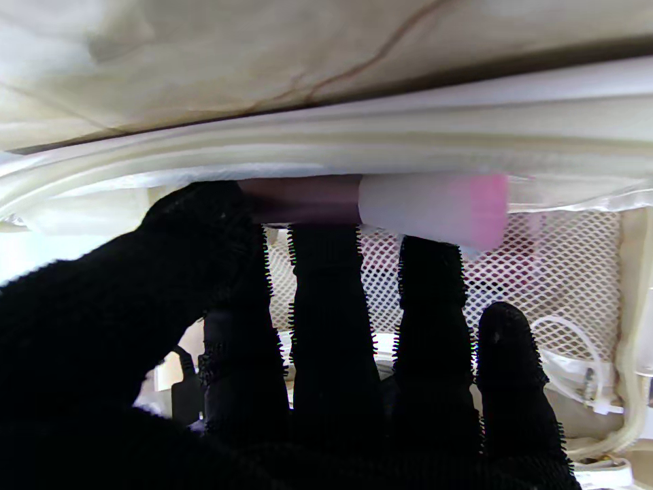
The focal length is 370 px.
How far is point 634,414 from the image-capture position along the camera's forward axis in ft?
0.463

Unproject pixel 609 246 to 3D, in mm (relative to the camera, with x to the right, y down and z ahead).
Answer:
(123, 0, 153)

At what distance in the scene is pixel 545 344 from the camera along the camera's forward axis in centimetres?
15.4

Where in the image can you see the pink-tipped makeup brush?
(403, 207)

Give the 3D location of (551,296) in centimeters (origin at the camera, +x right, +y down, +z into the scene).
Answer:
(9.9, 2.2, 15.5)

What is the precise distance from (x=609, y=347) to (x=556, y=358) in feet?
0.070

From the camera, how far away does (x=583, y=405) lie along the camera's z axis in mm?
149

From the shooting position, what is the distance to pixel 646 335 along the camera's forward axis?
145mm

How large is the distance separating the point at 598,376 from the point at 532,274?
0.160 feet

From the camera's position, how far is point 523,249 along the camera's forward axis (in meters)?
0.162

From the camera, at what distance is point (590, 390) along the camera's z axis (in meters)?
0.147

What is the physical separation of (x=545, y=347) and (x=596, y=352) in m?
0.019

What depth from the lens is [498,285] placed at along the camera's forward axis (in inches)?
6.47

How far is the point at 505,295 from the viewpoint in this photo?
16.3 cm
